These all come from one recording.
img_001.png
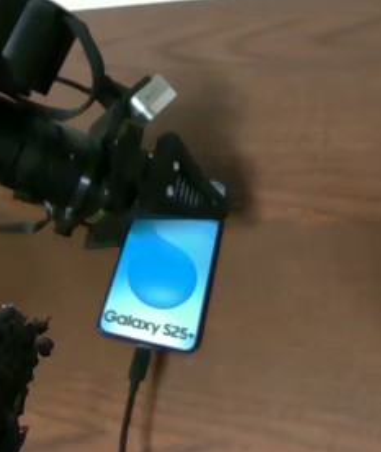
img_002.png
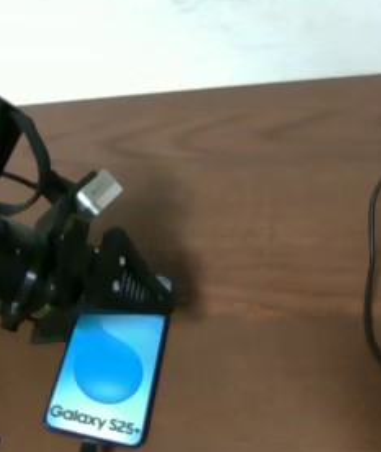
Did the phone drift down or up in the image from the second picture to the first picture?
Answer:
up
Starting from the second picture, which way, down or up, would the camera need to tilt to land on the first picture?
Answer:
down
